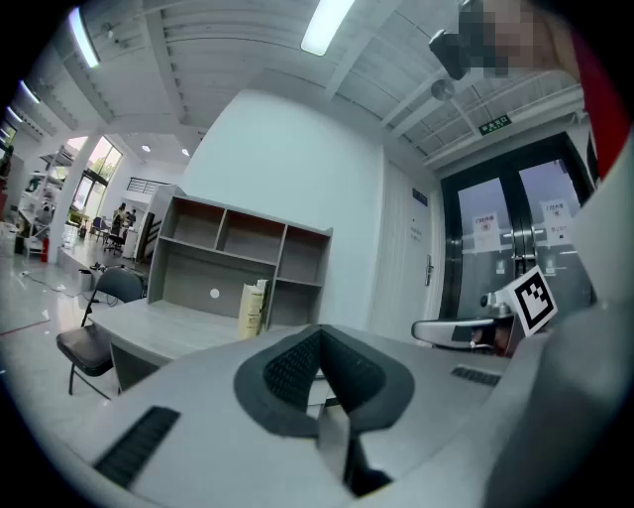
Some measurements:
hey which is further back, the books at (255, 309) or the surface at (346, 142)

Looks like the surface at (346, 142).

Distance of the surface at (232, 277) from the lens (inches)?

That's 28.3in.

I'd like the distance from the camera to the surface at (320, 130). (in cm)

Estimated at 96.4cm.

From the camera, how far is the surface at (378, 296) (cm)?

Close to 107.8cm.

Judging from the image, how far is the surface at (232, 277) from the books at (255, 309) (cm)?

About 32.6cm apart.

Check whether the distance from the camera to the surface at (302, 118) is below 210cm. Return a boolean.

True

